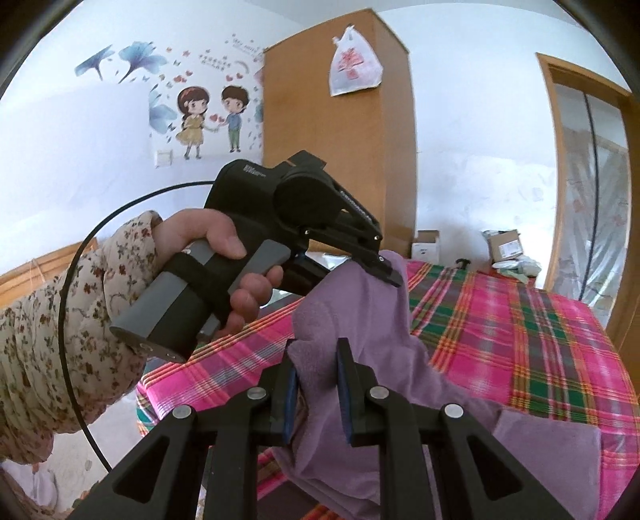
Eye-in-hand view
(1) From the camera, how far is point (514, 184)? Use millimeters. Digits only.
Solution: 1013
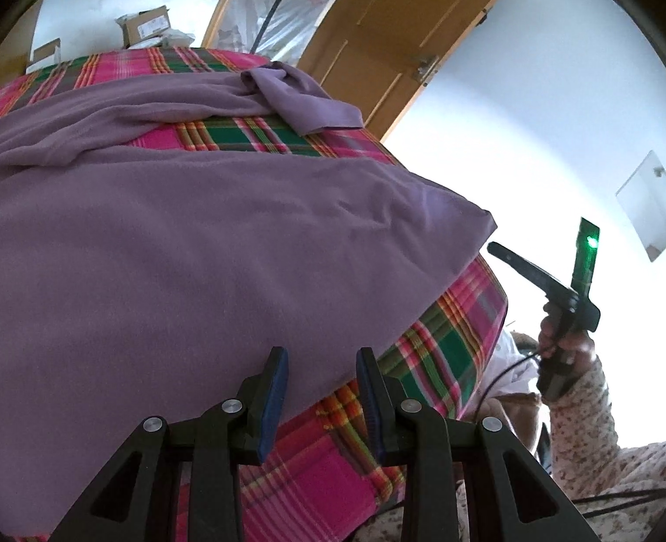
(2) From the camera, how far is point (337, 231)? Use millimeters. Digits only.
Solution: 194
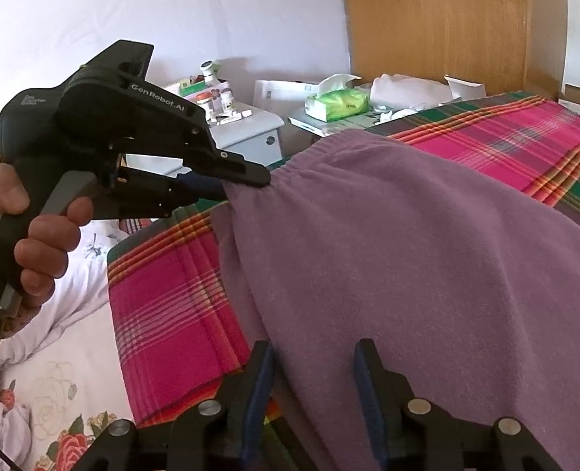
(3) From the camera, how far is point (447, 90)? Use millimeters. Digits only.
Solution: 605
